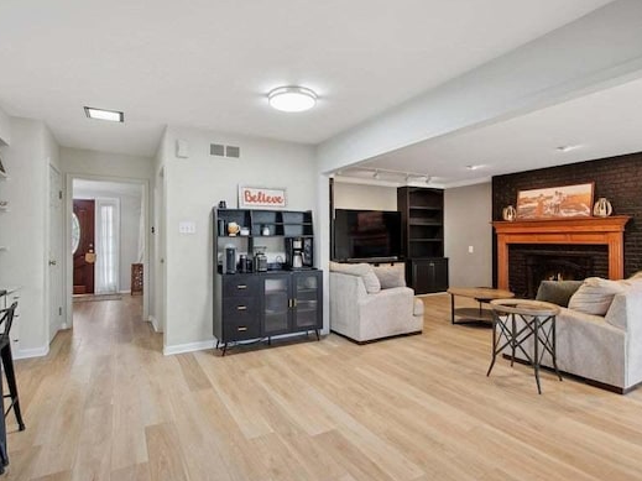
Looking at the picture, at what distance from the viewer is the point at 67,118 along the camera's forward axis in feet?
11.6

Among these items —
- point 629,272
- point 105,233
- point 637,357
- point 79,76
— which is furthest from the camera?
point 105,233

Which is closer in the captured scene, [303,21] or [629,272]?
[303,21]

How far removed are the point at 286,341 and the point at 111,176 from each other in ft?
11.2

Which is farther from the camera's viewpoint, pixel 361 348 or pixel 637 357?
pixel 361 348

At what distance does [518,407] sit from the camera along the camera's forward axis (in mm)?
2737

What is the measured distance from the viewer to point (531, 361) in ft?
11.0

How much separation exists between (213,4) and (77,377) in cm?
327

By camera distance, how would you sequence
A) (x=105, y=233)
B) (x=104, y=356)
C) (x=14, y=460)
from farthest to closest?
(x=105, y=233), (x=104, y=356), (x=14, y=460)

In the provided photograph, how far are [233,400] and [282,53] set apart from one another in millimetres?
2587

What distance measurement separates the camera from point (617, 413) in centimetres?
267

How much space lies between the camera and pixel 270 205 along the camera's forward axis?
4.45 m

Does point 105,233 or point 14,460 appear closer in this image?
point 14,460

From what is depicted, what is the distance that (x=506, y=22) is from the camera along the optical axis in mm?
2089

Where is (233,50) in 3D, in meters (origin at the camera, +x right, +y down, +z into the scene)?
(-0.59, -1.26, 2.32)

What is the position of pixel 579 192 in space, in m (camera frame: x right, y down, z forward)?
(4.14, -0.78, 5.88)

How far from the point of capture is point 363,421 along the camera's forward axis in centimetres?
250

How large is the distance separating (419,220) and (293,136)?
4.47 m

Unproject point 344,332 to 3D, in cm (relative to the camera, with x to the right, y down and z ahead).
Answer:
(28, 114, 451)

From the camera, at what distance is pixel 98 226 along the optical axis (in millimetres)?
8258

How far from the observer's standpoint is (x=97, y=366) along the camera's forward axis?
3.47m

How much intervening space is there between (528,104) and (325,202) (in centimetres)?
282

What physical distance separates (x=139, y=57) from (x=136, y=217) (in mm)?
7207
